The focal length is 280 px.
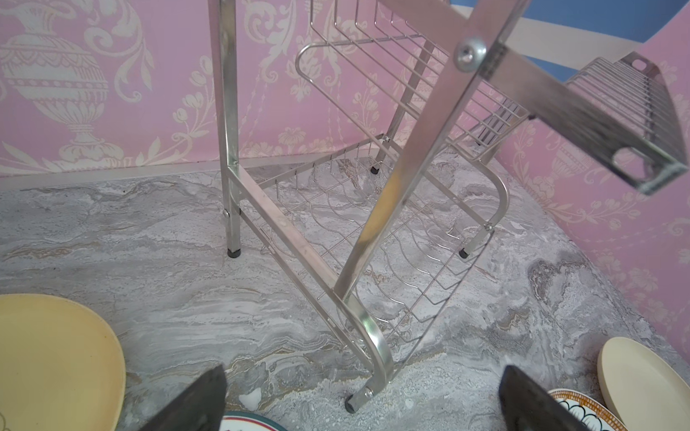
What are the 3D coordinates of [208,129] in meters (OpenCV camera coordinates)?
(-0.210, -0.124, 0.454)

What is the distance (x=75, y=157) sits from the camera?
15.96 inches

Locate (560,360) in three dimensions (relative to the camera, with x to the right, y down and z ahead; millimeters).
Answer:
(343, 216, 422)

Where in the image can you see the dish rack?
(398, 217)

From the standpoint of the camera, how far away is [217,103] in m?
0.232

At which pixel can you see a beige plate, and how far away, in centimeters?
(655, 408), 41.4 centimeters

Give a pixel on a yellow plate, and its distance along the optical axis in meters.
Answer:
(37, 366), 0.264 meters

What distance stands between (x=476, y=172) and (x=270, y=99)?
511mm

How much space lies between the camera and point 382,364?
215mm

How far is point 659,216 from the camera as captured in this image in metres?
0.542

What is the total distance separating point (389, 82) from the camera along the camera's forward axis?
53.4 centimetres

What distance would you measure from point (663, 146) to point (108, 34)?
0.462 m

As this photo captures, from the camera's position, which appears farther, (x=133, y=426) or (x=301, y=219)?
(x=301, y=219)

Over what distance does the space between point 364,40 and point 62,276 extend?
465 millimetres

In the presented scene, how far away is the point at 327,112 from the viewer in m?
0.523

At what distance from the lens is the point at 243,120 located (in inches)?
18.40

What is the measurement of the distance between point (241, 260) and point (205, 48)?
258mm

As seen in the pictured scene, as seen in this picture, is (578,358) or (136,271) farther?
(578,358)

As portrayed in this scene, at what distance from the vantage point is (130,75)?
36.3 centimetres

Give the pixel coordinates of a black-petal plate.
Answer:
[590,418]

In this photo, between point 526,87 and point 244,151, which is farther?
point 244,151
